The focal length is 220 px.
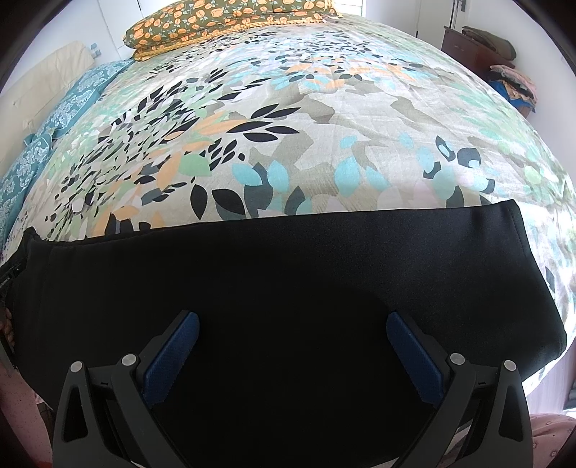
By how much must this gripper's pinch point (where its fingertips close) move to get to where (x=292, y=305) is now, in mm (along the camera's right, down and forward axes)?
(-1, -6, -14)

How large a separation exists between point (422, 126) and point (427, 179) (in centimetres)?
9.4

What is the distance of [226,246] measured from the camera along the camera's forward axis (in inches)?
5.26

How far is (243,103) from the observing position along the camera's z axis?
234 millimetres

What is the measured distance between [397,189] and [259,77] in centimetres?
28.5

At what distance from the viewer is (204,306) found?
4.71 inches

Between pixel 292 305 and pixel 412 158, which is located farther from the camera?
pixel 412 158

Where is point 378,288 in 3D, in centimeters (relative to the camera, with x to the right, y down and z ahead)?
(4.7, 2.2, 11.4)

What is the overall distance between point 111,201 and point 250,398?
0.238m

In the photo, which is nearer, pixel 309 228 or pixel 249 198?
pixel 309 228

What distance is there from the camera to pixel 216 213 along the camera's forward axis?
0.509ft

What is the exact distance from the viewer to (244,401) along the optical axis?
0.097 metres

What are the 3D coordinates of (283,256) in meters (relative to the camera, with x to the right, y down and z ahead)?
(-0.004, 0.005, 0.127)

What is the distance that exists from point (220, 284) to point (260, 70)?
1.189 feet

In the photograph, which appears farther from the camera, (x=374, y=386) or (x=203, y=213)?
(x=203, y=213)

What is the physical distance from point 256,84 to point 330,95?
0.383ft

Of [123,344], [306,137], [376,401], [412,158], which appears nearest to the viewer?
[376,401]

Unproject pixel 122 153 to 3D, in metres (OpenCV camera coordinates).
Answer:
(-0.255, -0.142, 0.239)

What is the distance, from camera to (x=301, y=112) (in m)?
0.208

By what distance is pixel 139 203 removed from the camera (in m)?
0.170

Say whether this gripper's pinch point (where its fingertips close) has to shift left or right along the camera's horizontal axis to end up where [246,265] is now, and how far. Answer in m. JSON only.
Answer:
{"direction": "left", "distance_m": 0.027}

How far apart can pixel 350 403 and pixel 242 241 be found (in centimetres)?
11.2

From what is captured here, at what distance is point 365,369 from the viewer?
0.098 meters

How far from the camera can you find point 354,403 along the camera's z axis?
91 millimetres

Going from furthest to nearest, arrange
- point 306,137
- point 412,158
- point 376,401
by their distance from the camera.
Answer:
1. point 306,137
2. point 412,158
3. point 376,401

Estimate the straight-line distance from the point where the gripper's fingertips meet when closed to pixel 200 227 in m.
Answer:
0.081

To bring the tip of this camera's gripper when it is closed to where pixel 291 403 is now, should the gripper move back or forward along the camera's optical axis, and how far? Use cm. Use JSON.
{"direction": "back", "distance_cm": 3.5}
